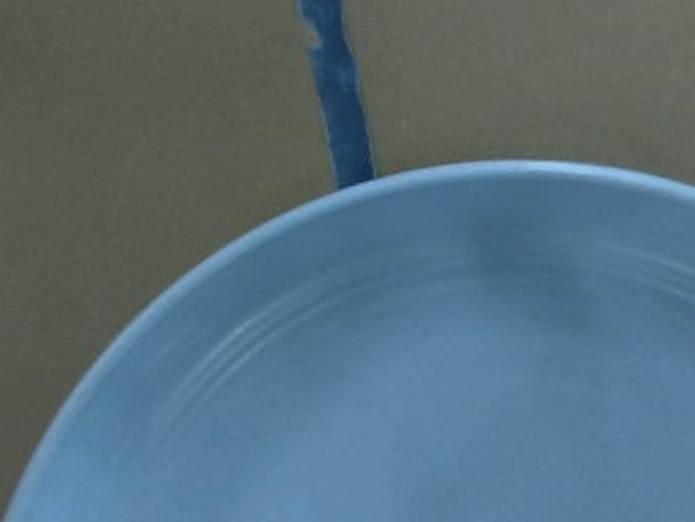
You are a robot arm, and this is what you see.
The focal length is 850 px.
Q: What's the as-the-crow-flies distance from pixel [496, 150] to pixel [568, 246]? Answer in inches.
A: 1.2 inches
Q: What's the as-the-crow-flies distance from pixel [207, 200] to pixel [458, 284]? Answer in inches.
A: 2.4 inches
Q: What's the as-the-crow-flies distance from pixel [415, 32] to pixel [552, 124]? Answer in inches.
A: 1.5 inches
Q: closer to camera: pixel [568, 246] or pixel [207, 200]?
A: Pixel [568, 246]
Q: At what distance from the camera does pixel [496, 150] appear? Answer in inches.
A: 7.3 inches
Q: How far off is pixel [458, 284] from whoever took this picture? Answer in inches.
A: 6.9 inches
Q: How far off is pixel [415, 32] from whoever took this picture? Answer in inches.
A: 7.5 inches
